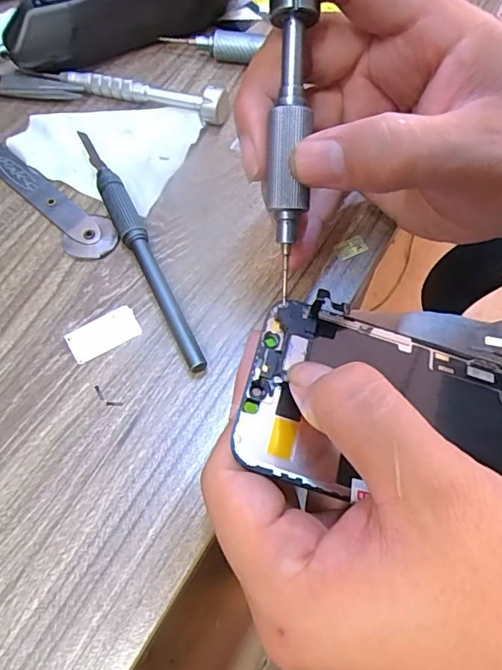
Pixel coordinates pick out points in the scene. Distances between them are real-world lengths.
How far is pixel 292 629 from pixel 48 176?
0.242 m

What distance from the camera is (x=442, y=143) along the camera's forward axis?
16.0 cm

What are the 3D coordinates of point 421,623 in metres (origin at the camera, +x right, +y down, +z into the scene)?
(0.041, 0.070, 0.121)

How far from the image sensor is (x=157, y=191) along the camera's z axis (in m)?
0.260

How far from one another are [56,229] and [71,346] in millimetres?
67

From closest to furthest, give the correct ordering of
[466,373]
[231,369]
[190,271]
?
[466,373] < [231,369] < [190,271]

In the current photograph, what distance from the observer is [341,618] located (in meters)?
0.124

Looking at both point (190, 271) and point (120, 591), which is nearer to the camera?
point (120, 591)

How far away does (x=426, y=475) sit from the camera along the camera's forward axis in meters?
0.131

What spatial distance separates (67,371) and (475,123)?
0.184 meters

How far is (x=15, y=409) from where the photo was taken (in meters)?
0.209

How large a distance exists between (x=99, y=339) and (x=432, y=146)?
0.153 m

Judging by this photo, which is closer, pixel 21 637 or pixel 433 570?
pixel 433 570

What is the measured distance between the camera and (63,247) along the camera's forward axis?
0.807 ft

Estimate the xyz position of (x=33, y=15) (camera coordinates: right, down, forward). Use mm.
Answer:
(-120, -175, 274)

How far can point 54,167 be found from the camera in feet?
0.873

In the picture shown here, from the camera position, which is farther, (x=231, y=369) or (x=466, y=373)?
(x=231, y=369)

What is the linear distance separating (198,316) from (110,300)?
0.042 m

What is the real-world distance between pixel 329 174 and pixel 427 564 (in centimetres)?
12.1

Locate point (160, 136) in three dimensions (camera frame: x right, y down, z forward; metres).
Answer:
(-0.050, -0.110, 0.277)

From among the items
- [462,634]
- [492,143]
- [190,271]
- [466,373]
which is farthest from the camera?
[190,271]

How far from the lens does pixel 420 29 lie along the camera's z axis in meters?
0.171

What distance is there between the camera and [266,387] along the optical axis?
176 millimetres
